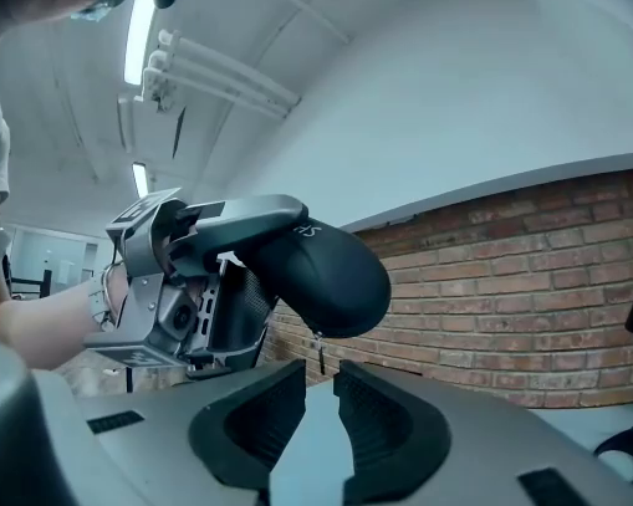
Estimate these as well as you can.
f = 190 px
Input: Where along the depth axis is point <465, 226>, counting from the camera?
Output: 54.9cm
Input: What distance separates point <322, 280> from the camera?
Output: 11.2cm
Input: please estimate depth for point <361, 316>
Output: 10.9cm
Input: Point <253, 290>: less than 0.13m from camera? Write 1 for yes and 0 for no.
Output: 0
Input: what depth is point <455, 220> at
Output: 57.8cm
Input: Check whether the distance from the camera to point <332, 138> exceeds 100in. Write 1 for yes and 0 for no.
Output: 0
